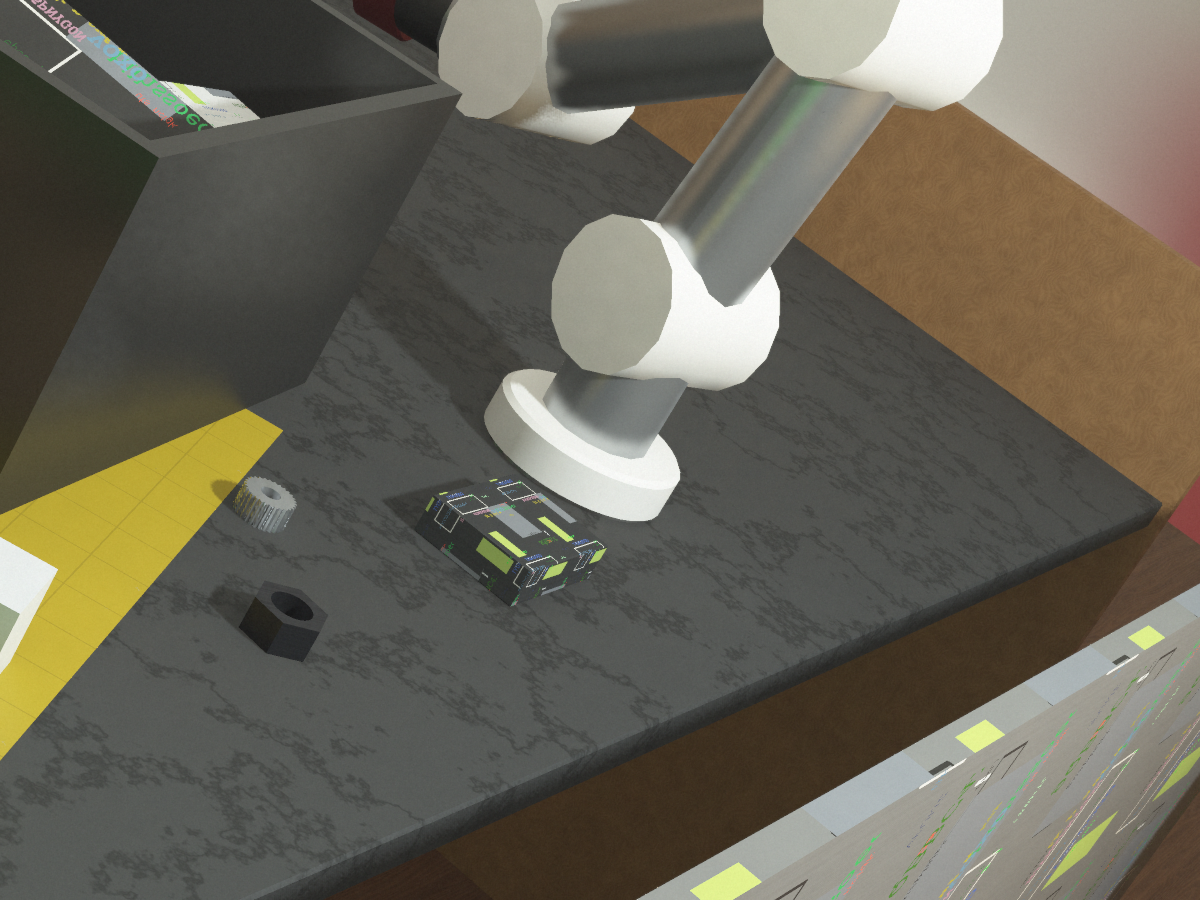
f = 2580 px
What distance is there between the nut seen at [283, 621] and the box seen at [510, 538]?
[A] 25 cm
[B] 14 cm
[A]
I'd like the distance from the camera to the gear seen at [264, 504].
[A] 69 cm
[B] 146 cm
[B]
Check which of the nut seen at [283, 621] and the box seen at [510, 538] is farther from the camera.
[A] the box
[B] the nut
[A]
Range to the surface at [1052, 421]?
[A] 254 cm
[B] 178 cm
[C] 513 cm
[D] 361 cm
[A]
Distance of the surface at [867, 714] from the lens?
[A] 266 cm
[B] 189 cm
[A]
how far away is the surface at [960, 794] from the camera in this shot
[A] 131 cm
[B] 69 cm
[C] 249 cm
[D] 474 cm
[A]
